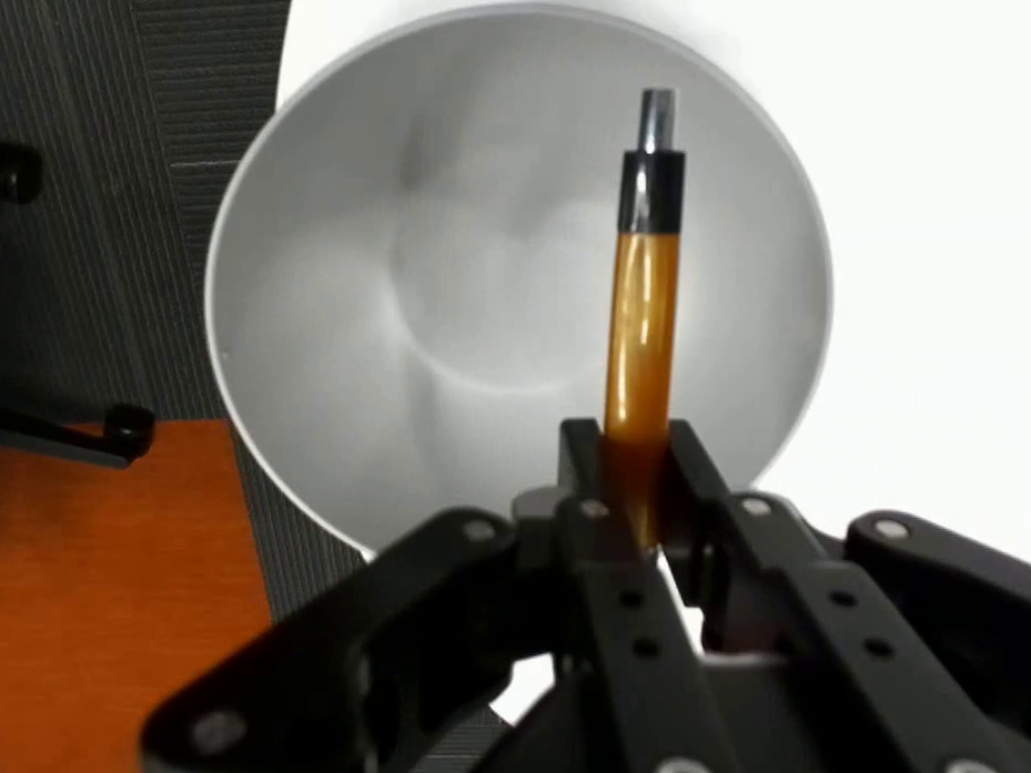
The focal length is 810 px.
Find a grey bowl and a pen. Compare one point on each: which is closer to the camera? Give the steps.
Grey bowl: pixel (315, 315), depth ≈ 26.0 cm
Pen: pixel (644, 304), depth ≈ 14.5 cm
Comparison: 14.5 < 26.0
Answer: pen
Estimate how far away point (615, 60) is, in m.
0.216
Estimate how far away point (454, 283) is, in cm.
28.0
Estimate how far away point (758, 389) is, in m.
0.245
